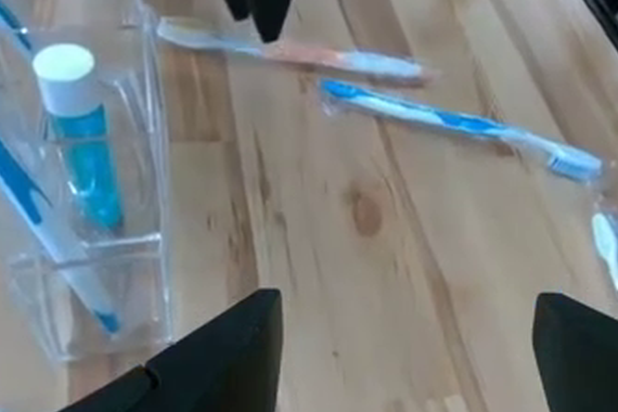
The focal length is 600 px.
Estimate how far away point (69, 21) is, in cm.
38.5
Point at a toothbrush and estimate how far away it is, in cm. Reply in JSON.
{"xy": [574, 164], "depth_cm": 38.3}
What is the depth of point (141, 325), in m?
0.28
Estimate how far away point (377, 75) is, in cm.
41.3
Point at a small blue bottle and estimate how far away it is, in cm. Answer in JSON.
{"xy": [64, 62], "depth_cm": 23.5}
